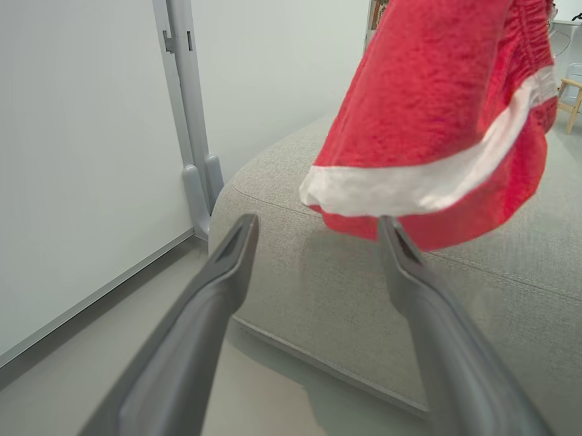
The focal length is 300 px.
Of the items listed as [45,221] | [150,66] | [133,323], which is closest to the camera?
[45,221]

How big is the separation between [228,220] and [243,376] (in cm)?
29.1

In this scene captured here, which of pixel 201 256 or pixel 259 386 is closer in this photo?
pixel 259 386

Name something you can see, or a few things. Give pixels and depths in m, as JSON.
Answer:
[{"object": "shorts", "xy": [436, 90], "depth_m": 0.151}, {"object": "grey partition post", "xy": [192, 121], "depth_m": 0.642}]

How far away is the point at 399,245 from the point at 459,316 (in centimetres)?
2.9

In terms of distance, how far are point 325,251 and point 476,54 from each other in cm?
24.0

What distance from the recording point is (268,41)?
0.757m

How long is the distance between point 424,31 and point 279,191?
10.22 inches

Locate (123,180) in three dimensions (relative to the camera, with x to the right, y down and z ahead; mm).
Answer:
(-302, -70, 549)

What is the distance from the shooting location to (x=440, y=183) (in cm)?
16.0

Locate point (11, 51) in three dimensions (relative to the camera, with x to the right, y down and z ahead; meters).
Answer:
(-0.348, -0.207, 0.360)

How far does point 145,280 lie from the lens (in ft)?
2.285

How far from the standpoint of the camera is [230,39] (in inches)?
25.63

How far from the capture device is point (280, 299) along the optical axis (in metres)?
0.395

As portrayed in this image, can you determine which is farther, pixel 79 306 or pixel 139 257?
pixel 139 257

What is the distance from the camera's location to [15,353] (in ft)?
1.563

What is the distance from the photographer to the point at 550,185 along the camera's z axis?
358mm

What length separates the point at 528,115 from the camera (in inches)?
6.36
